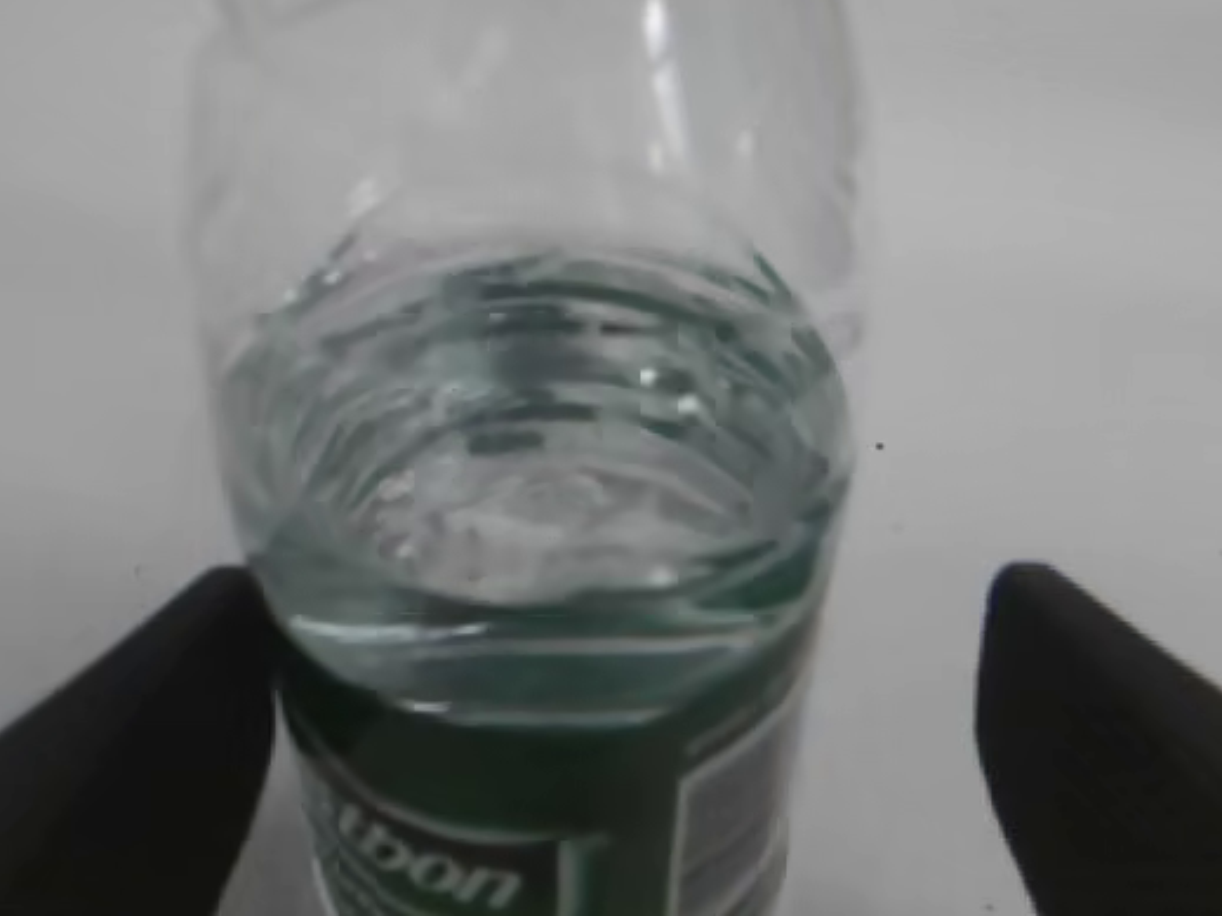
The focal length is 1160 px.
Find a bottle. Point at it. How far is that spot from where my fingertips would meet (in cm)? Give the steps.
Where the fingertips would meet: pixel (629, 654), depth ≈ 12.0 cm
Bottle: pixel (521, 220), depth ≈ 30.9 cm
Ahead = object depth − fingertip depth = 30.9 − 12.0 = 18.9 cm
Right of the fingertips ≈ -2.5 cm
Down from the fingertips ≈ -6.0 cm
Total distance = √(ahead² + right² + down²) = √(18.9² + (-2.5)² + (-6.0)²) = 20.0 cm
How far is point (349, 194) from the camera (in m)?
0.320
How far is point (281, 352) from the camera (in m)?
0.263
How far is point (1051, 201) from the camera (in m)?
0.323
